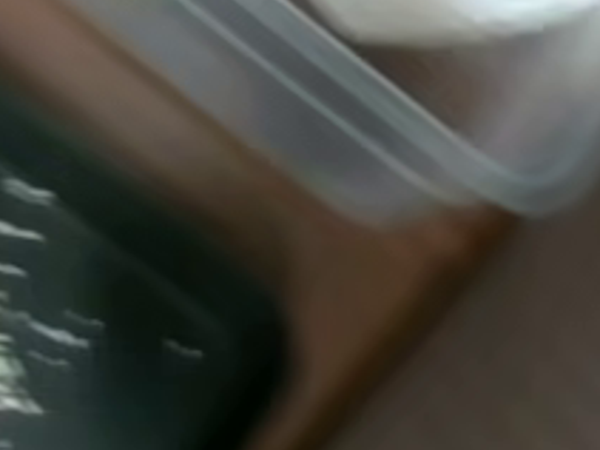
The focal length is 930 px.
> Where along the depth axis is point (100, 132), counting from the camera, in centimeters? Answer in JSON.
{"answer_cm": 31.6}
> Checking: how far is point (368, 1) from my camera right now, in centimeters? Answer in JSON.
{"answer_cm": 32.9}
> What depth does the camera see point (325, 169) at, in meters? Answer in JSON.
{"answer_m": 0.311}
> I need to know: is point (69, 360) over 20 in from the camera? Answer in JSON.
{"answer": false}
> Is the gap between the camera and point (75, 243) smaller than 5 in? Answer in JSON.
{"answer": false}
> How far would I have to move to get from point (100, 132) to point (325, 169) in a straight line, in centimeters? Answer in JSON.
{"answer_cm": 7.8}
